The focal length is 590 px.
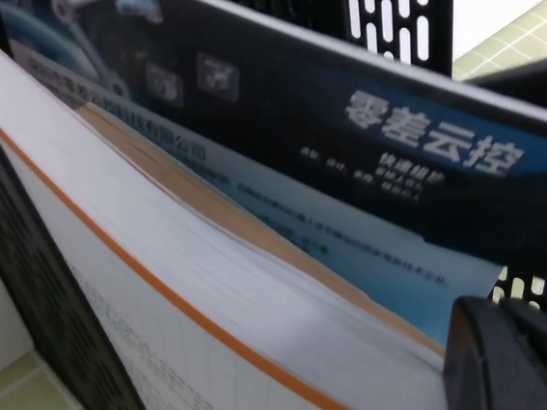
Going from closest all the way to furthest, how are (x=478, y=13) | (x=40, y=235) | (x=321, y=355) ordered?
1. (x=321, y=355)
2. (x=40, y=235)
3. (x=478, y=13)

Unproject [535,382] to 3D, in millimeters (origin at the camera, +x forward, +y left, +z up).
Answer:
(85, -37, -25)

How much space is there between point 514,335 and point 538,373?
12 millimetres

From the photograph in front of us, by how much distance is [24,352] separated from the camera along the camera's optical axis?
42.8 cm

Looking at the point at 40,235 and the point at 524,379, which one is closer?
the point at 524,379

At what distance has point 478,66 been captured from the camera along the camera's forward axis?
713 millimetres

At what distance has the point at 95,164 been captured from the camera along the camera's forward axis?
0.170 m

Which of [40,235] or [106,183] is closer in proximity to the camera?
[106,183]

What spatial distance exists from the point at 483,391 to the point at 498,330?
1.8 centimetres

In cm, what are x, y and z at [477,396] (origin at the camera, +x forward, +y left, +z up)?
(9.4, -3.2, -3.0)

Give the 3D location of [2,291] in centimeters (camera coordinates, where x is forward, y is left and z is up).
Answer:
(38.6, 17.8, -5.7)

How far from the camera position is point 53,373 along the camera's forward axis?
1.376ft

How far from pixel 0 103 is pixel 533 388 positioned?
170 millimetres

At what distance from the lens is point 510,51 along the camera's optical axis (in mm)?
740

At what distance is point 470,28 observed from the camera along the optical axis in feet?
2.332

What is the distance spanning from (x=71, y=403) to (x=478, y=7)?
603mm

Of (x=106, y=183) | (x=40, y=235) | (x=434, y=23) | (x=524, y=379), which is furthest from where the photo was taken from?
(x=434, y=23)

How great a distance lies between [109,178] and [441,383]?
0.336 feet

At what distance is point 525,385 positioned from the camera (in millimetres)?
84

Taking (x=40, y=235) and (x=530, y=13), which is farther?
(x=530, y=13)

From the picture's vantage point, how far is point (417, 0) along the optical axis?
316 millimetres

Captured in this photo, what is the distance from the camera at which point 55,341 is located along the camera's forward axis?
342mm

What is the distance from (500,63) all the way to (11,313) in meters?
0.605
